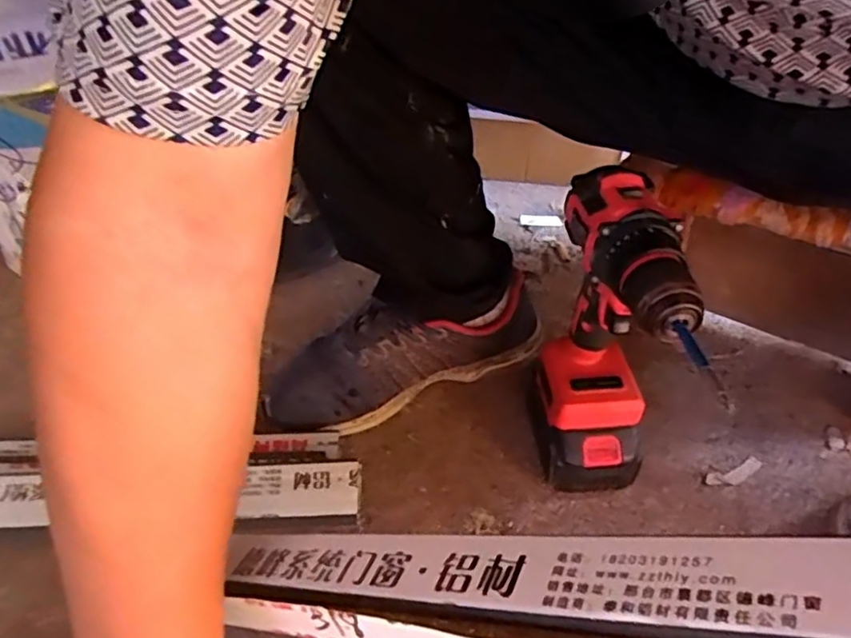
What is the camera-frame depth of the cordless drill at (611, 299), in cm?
46.0
